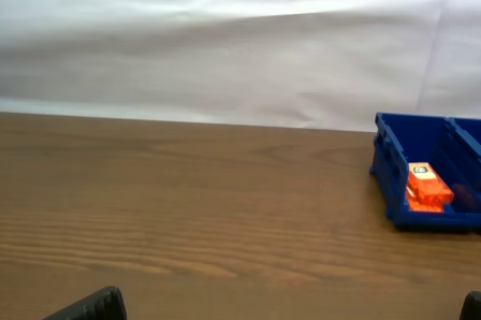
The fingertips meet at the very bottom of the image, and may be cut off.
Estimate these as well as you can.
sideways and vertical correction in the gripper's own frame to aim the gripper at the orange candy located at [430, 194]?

14.1cm to the right, then 10.7cm down

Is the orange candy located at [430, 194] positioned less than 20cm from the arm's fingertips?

No

